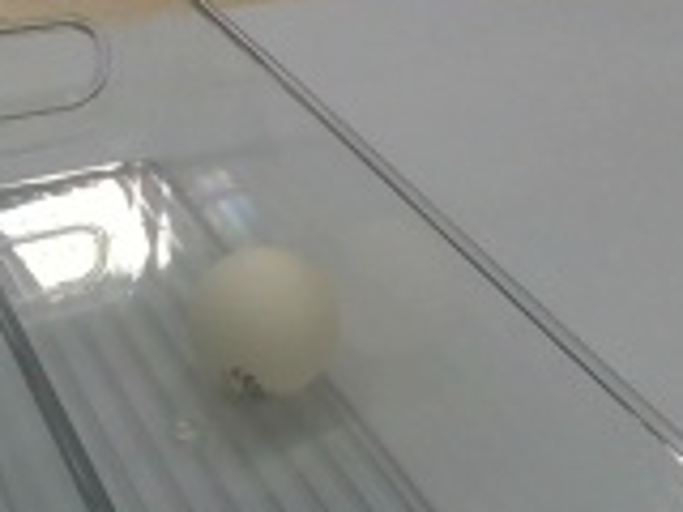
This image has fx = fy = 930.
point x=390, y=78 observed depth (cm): 41.7
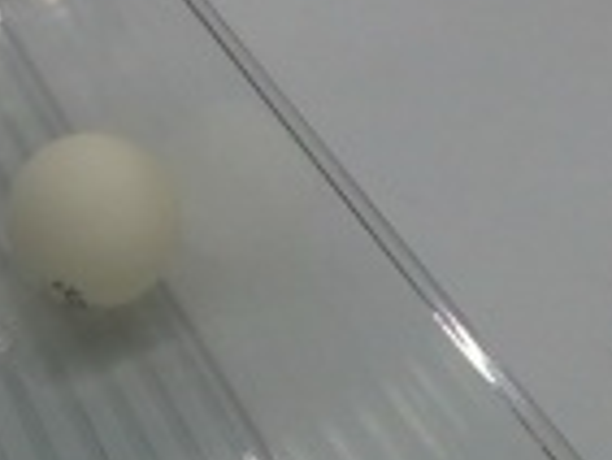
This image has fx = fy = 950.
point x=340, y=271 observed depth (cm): 26.3
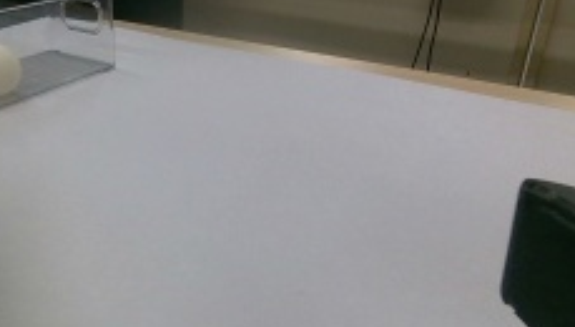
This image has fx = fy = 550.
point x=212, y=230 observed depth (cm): 26.4
